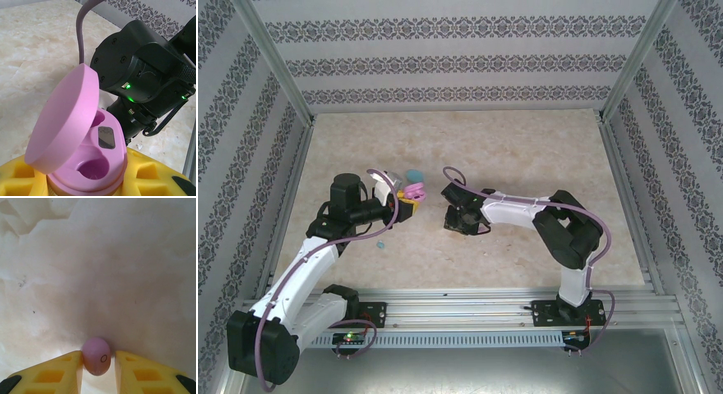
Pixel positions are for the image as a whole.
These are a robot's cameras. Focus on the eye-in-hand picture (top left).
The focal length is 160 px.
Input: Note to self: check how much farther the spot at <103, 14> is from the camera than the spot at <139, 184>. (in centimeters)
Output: Around 74.6 cm, I think.
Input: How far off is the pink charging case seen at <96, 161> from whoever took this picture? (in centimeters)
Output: About 7.5 cm.
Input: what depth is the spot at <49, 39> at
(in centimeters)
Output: About 49.6 cm.
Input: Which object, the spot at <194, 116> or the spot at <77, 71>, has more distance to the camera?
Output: The spot at <194, 116> is the farther one.
